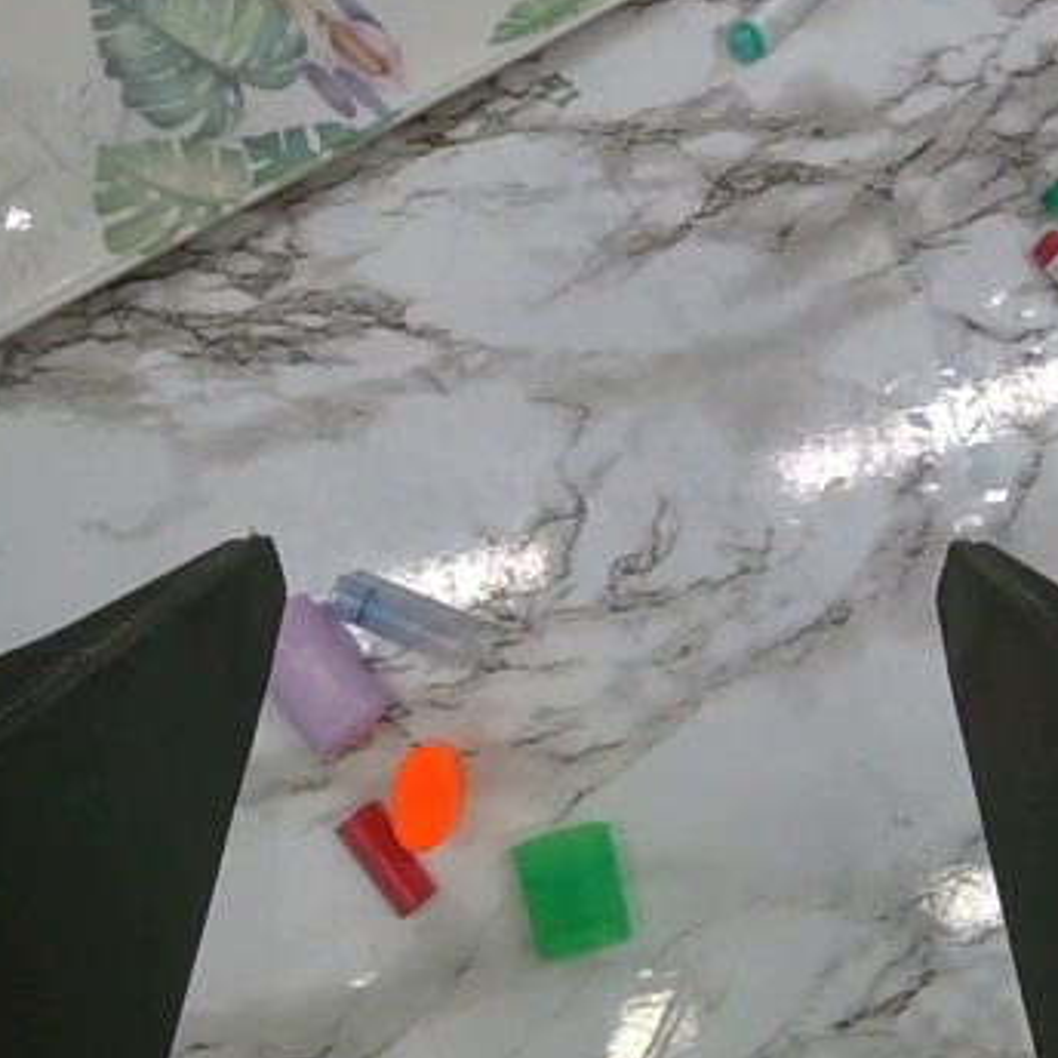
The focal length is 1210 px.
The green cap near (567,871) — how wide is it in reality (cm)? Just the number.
2.7
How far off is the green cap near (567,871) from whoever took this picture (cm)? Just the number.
31.7
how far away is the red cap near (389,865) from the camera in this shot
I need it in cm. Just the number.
31.8
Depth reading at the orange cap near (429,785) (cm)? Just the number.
31.9
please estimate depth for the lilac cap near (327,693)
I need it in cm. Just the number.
31.8
